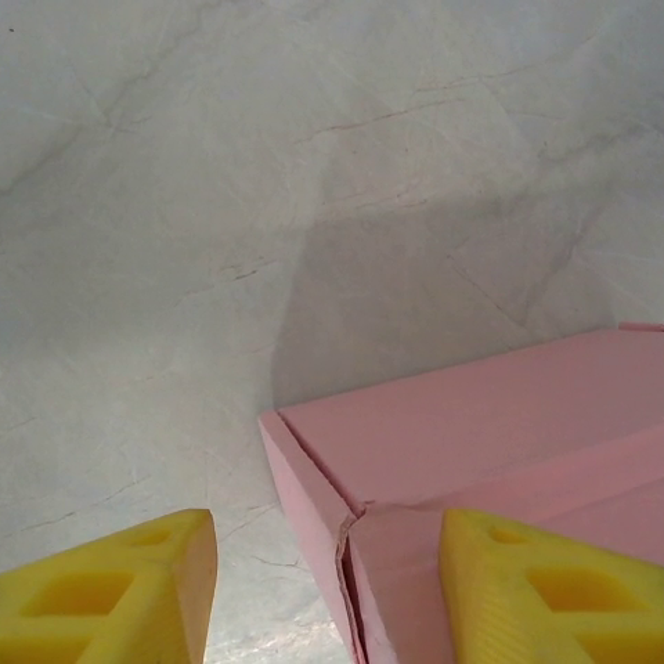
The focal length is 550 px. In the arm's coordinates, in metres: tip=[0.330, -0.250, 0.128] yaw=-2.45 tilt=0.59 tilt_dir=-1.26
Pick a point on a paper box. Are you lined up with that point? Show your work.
Paper box: at (511, 417)
Going straight down, the gripper lands at: (253, 456)
Error right in the picture ≈ 0.062 m
Error up in the picture ≈ 0.017 m
Picture right, in the arm's axes = (cos(yaw), sin(yaw)) = (cos(-2.45), sin(-2.45)) = (-0.770, -0.638)
Picture up, in the arm's axes = (-sin(yaw), cos(yaw)) = (0.638, -0.770)
Move = error right × picture right + error up × picture up = 0.062 × (-0.770, -0.638) + 0.017 × (0.638, -0.770) = (-0.037, -0.053) m
Goal = tip + move = (0.330, -0.250) + (-0.037, -0.053) = (0.293, -0.303) m
Length of the move = √((-0.037)² + (-0.053)²) = 0.065 m
Lined up (within 0.02 m)? 0.065 ≥ 0.02, so no
